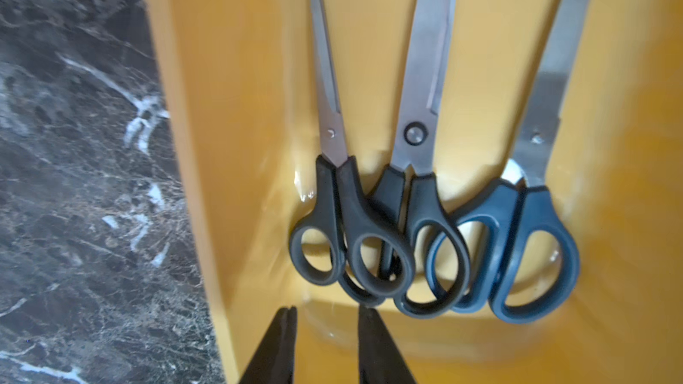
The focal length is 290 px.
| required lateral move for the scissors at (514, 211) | right |
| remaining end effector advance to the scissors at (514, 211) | 2 in |
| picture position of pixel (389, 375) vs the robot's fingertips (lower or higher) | lower |
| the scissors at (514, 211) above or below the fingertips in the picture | above |
